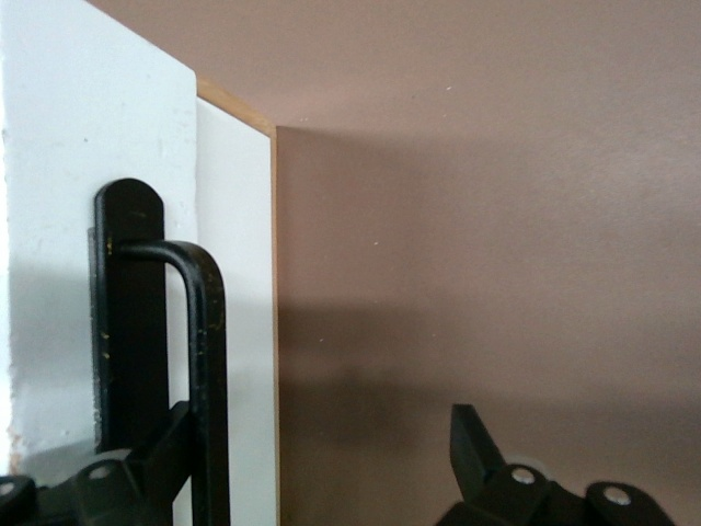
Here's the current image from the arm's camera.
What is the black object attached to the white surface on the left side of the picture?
A black handle
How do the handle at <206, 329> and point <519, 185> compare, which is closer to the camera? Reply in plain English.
The handle at <206, 329> is closer.
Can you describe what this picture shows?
A black handle is mounted on a white door or panel at the left, with a plain brownish surface behind it and black gripper fingers along the bottom edge.
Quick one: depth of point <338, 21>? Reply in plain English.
The camera is 0.289 m from point <338, 21>.
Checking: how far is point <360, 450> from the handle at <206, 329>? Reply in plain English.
It's about 0.197 m.
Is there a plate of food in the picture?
No, there isn't
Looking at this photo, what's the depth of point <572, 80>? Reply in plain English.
The camera is 0.251 m from point <572, 80>.
